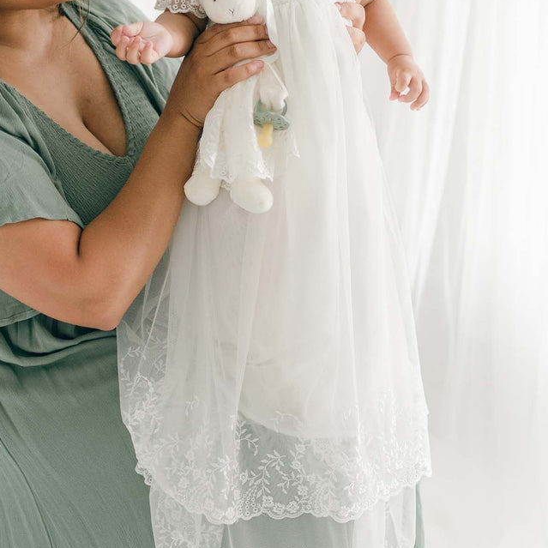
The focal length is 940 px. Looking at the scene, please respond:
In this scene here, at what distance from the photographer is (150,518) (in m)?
1.33

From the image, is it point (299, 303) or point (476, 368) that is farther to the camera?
point (476, 368)

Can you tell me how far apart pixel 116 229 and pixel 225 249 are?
5.5 inches

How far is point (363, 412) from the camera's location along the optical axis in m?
1.19

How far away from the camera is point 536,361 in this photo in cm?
206

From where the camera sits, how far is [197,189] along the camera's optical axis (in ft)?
3.83

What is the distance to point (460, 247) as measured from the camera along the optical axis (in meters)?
2.37

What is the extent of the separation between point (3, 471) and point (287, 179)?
1.97 feet

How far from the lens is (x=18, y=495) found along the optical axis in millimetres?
1351

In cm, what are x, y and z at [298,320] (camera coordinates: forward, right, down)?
(114, 3, 6)

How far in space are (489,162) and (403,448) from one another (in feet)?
3.80

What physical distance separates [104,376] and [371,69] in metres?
1.70

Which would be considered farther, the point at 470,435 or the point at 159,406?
the point at 470,435

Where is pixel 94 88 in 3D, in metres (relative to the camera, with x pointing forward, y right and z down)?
(1.41, -0.27, -0.28)

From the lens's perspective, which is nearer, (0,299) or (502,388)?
(0,299)

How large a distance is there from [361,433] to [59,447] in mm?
432

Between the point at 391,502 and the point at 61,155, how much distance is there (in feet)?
2.13

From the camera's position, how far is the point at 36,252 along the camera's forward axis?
1156 millimetres

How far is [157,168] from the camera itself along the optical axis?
46.4 inches

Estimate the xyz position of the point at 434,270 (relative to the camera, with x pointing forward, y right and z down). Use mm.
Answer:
(2504, 427, -10)

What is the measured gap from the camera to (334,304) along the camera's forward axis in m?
1.14
